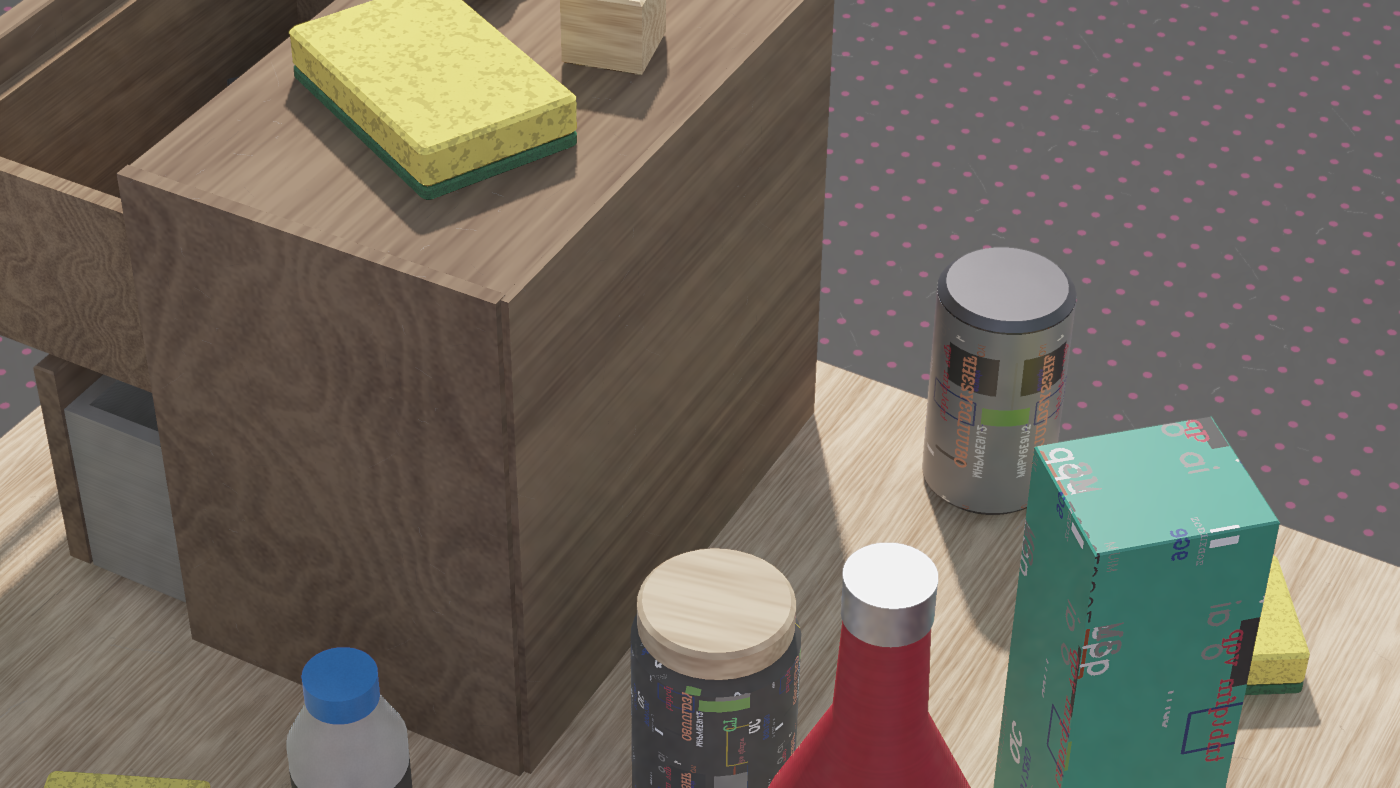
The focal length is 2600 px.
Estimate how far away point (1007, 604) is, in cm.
124.1
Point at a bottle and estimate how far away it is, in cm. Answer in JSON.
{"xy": [346, 727], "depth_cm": 102.9}
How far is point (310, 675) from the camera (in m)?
1.03
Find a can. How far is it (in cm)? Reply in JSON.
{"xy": [995, 376], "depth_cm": 122.8}
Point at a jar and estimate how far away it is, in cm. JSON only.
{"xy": [714, 673], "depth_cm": 101.2}
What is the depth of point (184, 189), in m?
1.04
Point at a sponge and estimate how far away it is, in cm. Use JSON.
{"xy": [433, 91], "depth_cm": 105.4}
